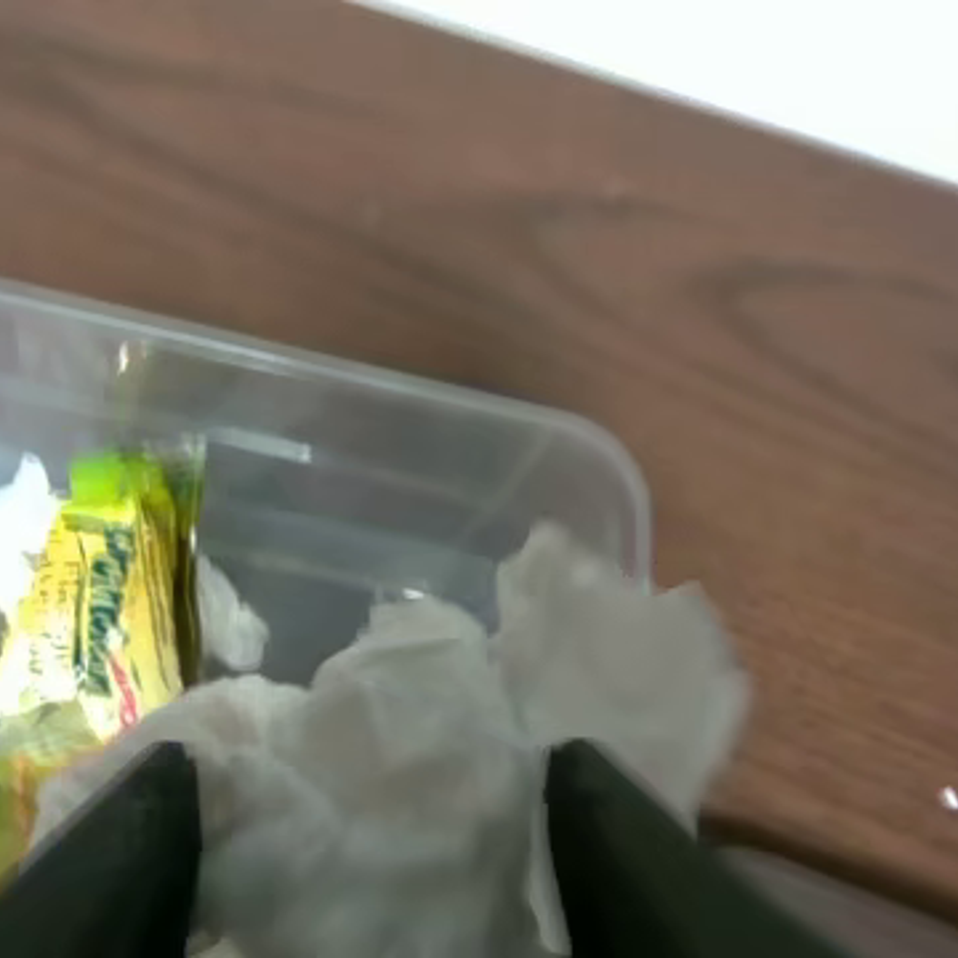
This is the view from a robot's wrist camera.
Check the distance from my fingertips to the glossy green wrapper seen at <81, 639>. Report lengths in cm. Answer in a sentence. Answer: From the end effector fingertips to the glossy green wrapper seen at <81, 639> it is 11.4cm.
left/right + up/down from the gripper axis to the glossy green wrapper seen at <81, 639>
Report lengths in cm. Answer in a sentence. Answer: In the tool frame, pointing the fingers straight at the glossy green wrapper seen at <81, 639> calls for a shift of 6.2cm left and 4.4cm down.
